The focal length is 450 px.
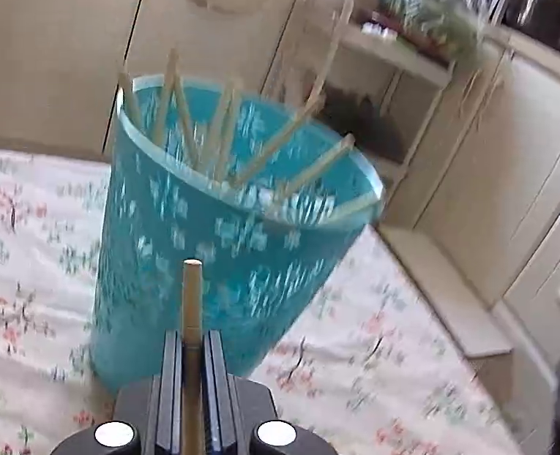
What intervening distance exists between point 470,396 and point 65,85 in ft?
3.489

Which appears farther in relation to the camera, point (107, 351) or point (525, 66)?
point (525, 66)

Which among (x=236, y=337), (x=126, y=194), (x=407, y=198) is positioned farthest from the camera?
(x=407, y=198)

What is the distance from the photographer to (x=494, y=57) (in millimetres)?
926

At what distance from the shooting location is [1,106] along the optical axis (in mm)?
951

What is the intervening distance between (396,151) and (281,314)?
104.9 cm

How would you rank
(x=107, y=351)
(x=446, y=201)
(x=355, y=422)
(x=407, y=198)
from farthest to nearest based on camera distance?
(x=407, y=198) > (x=446, y=201) > (x=355, y=422) > (x=107, y=351)

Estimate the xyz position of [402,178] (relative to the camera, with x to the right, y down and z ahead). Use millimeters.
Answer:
(338, -132, 1192)

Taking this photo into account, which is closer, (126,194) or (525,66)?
(126,194)

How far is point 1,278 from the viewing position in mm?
259

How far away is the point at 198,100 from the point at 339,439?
0.231 meters

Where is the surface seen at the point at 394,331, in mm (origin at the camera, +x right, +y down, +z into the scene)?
(108, 93, 399)

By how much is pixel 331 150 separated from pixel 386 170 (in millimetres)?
934

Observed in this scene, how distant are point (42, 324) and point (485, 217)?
3.072 feet

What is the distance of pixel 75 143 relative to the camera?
3.570 feet

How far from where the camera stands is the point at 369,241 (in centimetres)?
52.0

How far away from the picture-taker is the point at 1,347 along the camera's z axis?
221 mm

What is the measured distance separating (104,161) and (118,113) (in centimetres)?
106.8

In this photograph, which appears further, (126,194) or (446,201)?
(446,201)

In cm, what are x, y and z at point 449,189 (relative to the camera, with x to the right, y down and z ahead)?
(42.2, -9.3, 105.5)

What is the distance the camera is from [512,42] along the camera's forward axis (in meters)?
0.879

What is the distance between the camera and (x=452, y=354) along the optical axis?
401mm

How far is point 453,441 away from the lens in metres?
0.309
